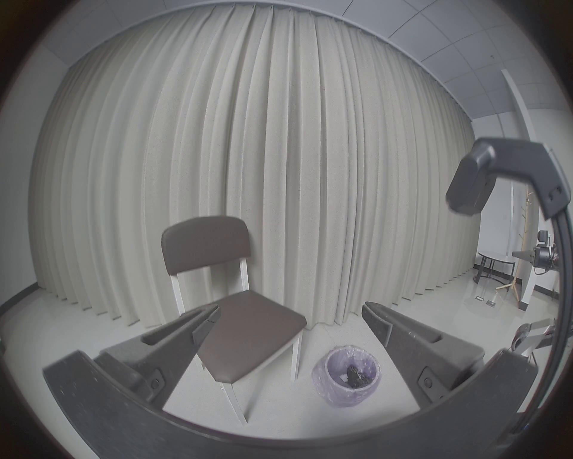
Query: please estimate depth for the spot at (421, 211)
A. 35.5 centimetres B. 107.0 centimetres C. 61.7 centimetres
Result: B
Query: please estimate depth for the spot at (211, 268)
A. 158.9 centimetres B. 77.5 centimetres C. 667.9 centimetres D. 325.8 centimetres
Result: B
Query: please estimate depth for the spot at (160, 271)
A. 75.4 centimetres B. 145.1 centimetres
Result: A
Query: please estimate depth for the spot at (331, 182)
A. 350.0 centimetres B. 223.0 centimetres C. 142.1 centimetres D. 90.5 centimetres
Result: D
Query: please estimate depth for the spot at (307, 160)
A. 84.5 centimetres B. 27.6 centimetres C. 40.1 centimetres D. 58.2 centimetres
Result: A
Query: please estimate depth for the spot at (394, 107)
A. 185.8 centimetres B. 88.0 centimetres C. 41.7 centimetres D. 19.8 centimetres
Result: B
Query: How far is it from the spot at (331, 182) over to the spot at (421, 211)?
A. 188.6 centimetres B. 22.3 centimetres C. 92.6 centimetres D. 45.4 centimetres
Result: C
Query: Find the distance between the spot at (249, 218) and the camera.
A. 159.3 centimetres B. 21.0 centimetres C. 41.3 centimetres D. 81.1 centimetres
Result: D
